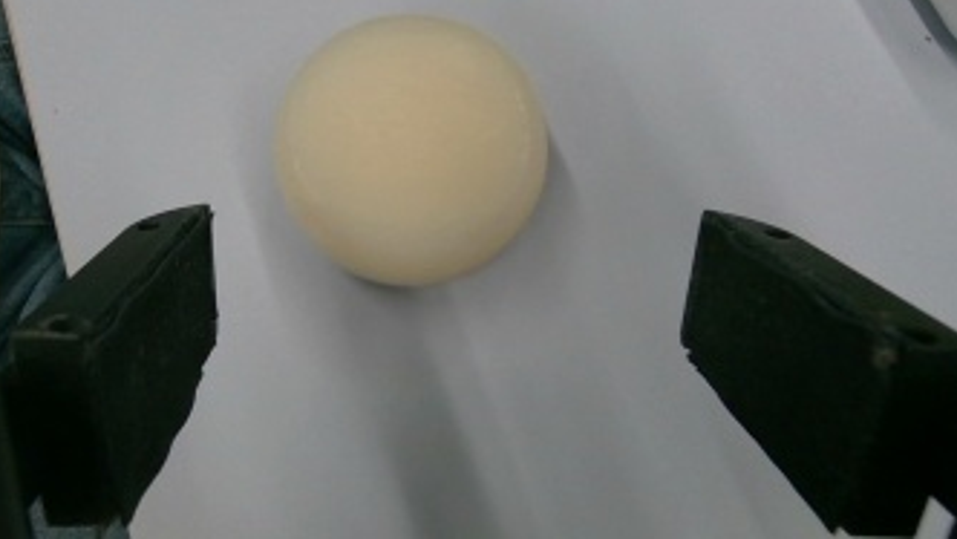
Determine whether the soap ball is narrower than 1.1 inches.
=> No
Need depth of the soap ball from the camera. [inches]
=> 5.6
